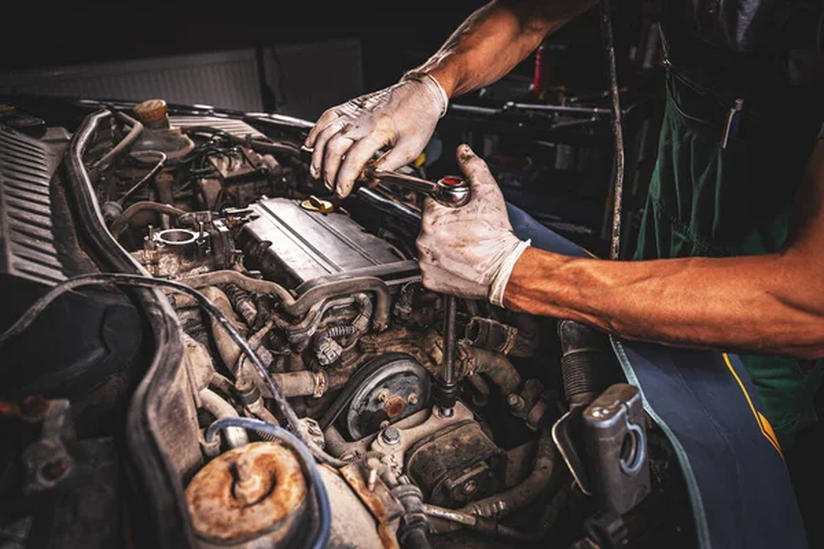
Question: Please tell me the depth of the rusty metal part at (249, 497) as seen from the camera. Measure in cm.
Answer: Approximately 55.9cm

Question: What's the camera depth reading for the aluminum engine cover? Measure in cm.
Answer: Approximately 104.9cm

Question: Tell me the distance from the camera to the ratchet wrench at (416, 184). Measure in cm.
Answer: Approximately 85.2cm

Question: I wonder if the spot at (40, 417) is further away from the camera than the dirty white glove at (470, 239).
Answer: No

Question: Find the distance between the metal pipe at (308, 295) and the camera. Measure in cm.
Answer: Approximately 86.9cm

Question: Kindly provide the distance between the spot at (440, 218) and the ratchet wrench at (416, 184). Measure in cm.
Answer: Approximately 6.1cm

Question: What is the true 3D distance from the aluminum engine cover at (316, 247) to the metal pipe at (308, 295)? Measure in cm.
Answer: Approximately 19.5cm

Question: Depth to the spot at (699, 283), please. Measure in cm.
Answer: Approximately 72.6cm

